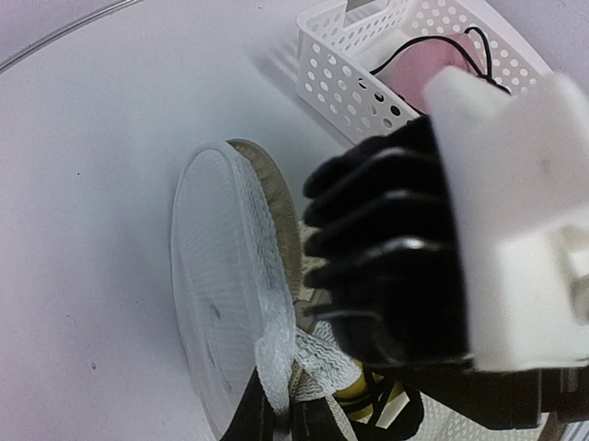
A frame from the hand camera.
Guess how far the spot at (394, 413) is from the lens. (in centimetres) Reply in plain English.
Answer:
The estimated depth of the spot at (394, 413) from the camera is 15.7 cm.
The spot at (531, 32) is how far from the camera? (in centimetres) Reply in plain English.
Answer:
Along the camera's viewing axis, the spot at (531, 32) is 40.1 cm out.
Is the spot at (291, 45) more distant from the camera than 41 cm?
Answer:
No.
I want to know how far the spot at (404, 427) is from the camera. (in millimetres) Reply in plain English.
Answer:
The range from the camera to the spot at (404, 427) is 153 mm.
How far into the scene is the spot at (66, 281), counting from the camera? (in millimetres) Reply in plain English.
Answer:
The depth of the spot at (66, 281) is 198 mm.
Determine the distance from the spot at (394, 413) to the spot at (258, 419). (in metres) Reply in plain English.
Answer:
The spot at (394, 413) and the spot at (258, 419) are 0.140 m apart.
